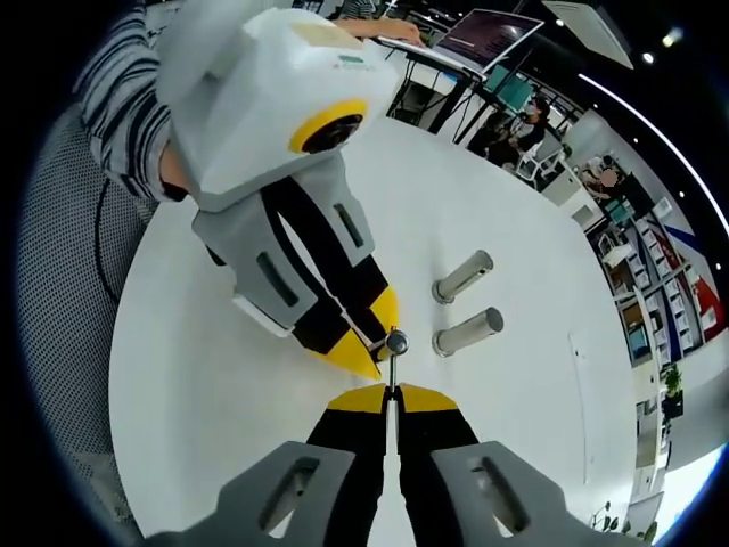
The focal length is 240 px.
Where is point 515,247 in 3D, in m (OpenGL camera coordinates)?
(0.220, 0.049, -0.342)

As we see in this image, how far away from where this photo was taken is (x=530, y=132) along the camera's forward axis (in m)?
1.528

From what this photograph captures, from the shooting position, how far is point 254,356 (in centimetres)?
14.2

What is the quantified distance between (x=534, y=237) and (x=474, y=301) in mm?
280

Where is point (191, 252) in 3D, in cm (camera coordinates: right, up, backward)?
(-15.2, 2.1, -15.3)

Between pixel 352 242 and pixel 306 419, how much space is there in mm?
118

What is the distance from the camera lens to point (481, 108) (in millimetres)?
1251

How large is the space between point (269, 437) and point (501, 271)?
0.313m

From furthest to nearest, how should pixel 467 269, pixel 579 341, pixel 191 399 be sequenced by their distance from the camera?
1. pixel 579 341
2. pixel 467 269
3. pixel 191 399

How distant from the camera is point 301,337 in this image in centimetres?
10.7

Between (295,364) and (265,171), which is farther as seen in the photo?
(295,364)

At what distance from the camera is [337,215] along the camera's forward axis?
121 millimetres

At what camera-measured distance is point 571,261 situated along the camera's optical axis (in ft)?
1.499

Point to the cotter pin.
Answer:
(393, 369)

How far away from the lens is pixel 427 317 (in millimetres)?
211

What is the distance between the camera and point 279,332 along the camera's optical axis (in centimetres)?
9.9

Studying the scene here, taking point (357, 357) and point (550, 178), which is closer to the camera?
point (357, 357)

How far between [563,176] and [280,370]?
3.743m
